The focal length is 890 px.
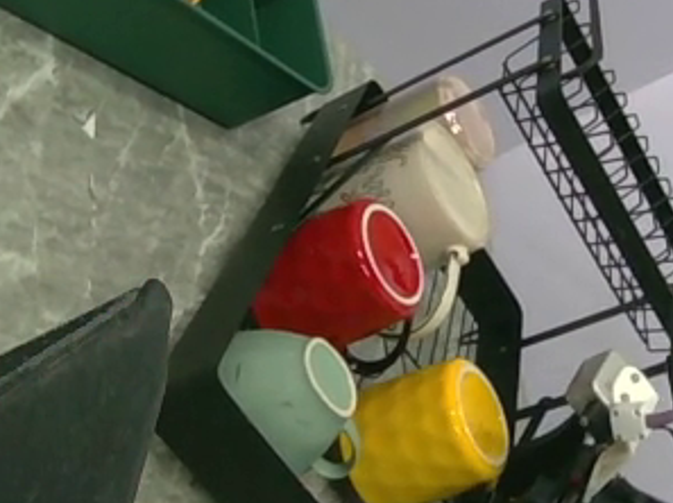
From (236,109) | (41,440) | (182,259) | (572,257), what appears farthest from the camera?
(572,257)

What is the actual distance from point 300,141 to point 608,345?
0.462 meters

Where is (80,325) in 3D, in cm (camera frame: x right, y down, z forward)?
(-3.5, 1.0, 12.8)

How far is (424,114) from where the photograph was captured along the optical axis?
64.7 cm

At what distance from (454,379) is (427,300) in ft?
0.561

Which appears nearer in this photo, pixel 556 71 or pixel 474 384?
pixel 556 71

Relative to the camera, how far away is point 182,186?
0.609 meters

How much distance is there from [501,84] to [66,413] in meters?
0.503

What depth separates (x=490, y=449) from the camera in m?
0.573

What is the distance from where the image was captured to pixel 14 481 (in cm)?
10.4

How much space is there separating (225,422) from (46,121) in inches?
8.13

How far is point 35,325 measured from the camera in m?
0.467

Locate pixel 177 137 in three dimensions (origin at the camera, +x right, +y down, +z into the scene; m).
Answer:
(-0.107, -0.079, 0.625)

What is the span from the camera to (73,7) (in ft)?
1.748

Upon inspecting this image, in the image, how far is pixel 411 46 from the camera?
956 millimetres

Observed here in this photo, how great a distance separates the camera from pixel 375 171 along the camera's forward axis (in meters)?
0.629

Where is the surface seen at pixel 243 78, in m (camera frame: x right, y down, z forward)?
(-0.062, -0.119, 0.613)

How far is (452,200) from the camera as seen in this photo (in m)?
0.619

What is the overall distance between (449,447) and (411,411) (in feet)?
0.111

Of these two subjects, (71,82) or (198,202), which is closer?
(71,82)

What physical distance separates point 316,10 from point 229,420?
1.180ft

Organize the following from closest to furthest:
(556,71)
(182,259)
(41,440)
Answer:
(41,440) → (556,71) → (182,259)

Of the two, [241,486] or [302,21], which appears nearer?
[241,486]
